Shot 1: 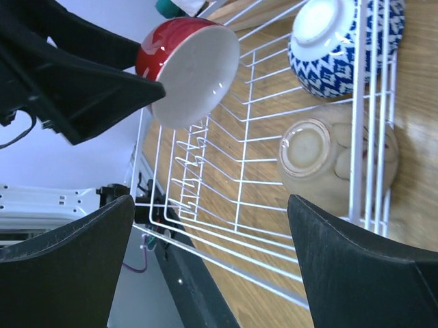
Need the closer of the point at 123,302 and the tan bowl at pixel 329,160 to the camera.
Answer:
the tan bowl at pixel 329,160
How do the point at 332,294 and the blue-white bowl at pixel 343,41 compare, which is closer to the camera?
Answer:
the point at 332,294
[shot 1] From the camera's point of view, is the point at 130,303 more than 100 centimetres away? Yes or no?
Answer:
no
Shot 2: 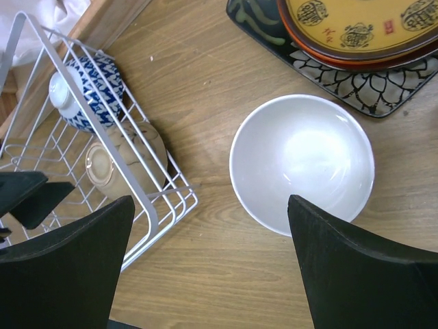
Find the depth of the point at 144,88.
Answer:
37.6 centimetres
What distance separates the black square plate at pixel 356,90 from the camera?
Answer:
22.2 centimetres
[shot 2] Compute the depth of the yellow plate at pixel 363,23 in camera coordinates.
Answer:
20.3 centimetres
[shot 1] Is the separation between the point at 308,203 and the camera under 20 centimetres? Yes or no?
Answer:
yes
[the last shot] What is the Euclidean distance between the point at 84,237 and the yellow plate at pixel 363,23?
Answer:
23.3 centimetres
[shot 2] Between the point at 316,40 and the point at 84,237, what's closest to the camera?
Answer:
the point at 84,237
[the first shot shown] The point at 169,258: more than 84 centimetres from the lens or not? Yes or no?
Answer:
no
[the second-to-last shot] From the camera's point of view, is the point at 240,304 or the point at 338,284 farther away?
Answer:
the point at 240,304
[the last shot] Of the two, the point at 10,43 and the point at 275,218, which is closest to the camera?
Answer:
the point at 275,218
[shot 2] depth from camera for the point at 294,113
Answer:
23.6 centimetres
